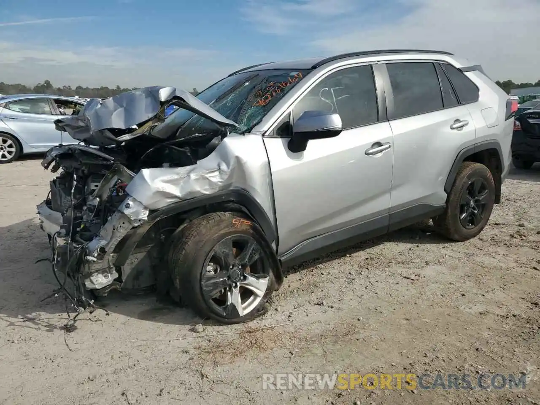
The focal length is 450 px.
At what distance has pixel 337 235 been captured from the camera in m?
3.82

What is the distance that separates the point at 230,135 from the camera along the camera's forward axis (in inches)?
134

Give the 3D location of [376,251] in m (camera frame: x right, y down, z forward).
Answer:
(1.13, 0.51, 4.75)

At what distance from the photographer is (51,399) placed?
2.56m

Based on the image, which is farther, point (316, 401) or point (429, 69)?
point (429, 69)

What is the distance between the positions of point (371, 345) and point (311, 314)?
58 centimetres

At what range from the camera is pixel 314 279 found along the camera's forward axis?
4.09 metres

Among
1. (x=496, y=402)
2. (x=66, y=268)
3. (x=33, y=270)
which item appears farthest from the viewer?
(x=33, y=270)

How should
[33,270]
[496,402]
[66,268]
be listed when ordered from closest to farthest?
[496,402] → [66,268] → [33,270]

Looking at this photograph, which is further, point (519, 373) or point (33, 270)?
point (33, 270)

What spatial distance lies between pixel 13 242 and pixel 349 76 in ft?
13.4

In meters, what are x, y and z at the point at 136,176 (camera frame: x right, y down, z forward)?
(-0.89, -0.17, 2.98)

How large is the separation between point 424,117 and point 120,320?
3213mm

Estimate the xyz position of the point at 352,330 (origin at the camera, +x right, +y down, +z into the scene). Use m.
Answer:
(0.59, 0.91, 3.23)

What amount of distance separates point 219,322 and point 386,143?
2.06 metres

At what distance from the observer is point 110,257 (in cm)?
299

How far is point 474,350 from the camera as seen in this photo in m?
2.95

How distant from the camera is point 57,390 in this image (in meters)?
2.64

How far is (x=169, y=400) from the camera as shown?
2.55 m

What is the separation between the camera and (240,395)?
2.57 metres

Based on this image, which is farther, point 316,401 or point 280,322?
point 280,322

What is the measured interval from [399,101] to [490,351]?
2.26 m

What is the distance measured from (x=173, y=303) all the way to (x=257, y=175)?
50.8 inches
